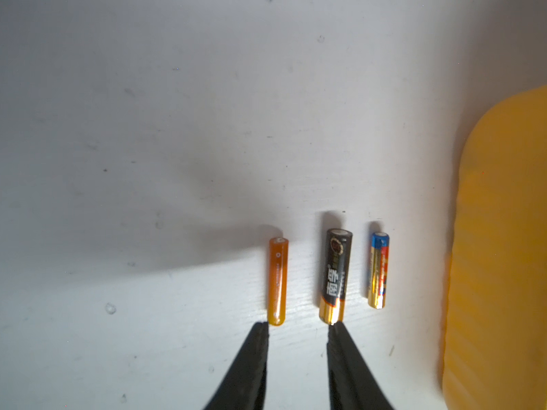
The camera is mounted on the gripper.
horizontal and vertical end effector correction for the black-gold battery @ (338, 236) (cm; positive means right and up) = (2, 2)
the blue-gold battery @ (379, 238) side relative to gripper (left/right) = right
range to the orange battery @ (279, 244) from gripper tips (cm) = 4
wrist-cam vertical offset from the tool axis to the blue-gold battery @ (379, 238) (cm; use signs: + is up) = 1
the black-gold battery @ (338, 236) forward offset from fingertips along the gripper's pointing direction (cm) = 4
